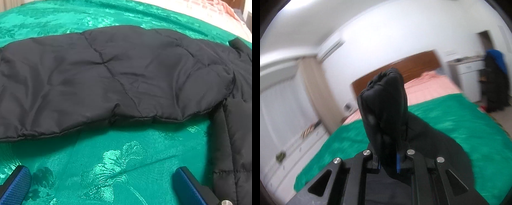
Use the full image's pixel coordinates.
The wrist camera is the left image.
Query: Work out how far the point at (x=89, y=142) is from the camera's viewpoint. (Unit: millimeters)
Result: approx. 110 mm
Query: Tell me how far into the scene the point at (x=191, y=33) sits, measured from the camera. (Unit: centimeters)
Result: approx. 44.4 cm
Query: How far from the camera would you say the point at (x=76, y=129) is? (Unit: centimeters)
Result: approx. 10.2 cm
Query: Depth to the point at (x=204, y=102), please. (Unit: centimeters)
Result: approx. 13.7 cm
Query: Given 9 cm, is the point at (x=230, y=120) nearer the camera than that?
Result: no
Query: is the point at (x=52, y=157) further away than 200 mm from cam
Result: no
